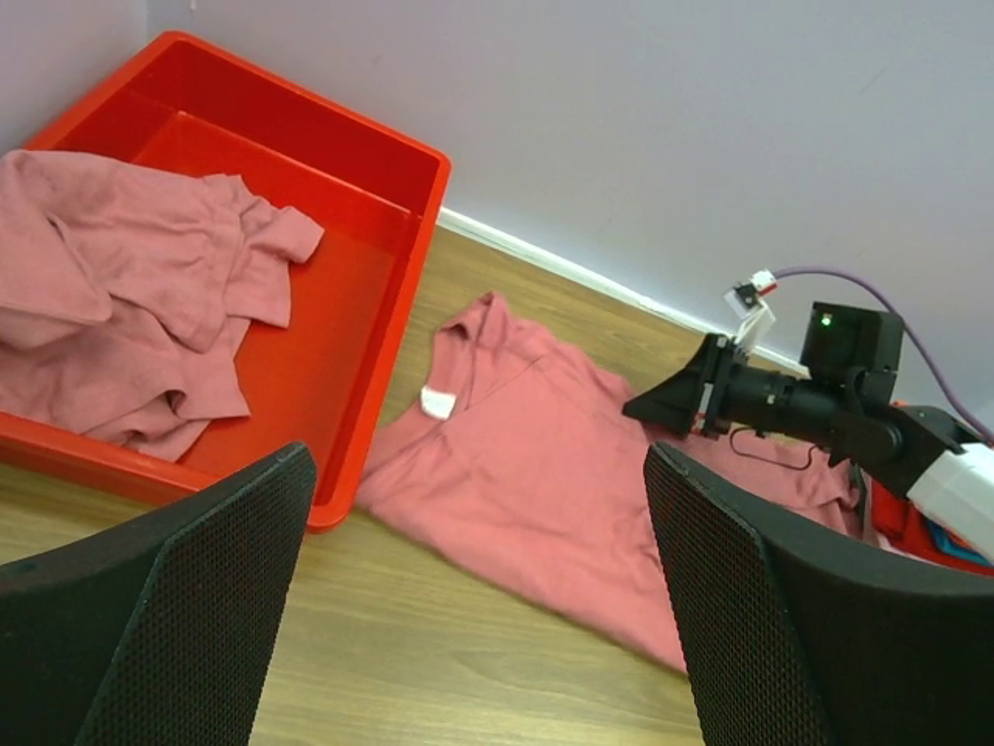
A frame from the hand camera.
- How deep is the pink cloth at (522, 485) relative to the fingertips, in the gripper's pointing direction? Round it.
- 19 cm.
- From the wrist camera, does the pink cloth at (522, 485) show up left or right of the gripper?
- Right.
